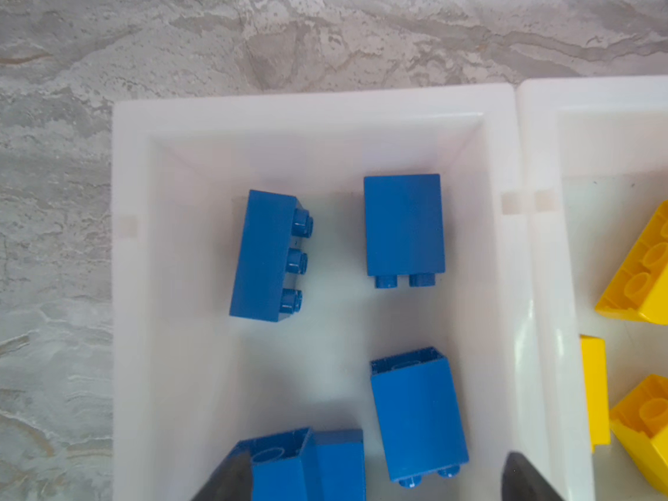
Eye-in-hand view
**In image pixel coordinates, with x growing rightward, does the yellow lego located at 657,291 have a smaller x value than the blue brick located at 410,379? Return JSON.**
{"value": "no"}

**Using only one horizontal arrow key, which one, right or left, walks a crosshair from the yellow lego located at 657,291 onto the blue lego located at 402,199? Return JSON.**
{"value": "left"}

